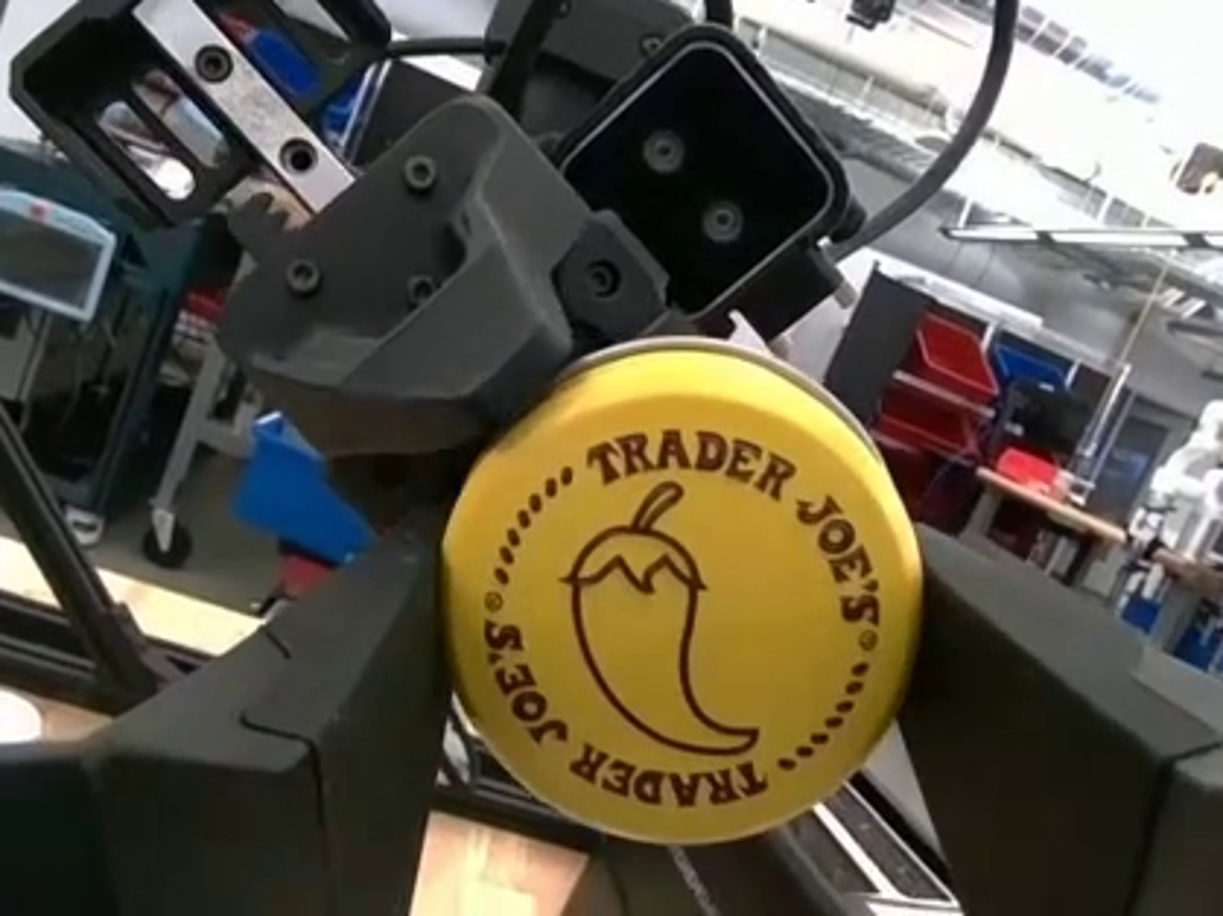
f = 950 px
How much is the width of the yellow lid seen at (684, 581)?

Something like 4.7 cm.

